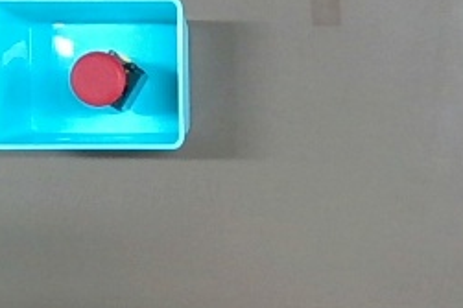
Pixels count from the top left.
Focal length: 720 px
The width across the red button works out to 1.5 inches.
